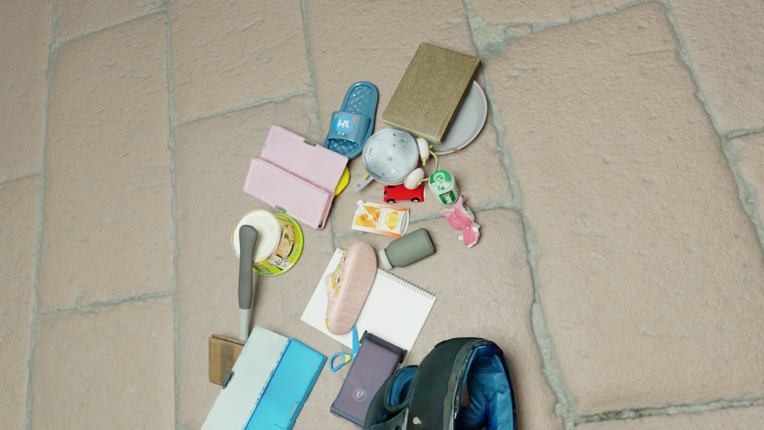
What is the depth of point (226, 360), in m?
1.149
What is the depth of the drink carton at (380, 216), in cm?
118.7
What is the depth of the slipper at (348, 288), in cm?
113.0
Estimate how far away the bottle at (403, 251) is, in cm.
113.4
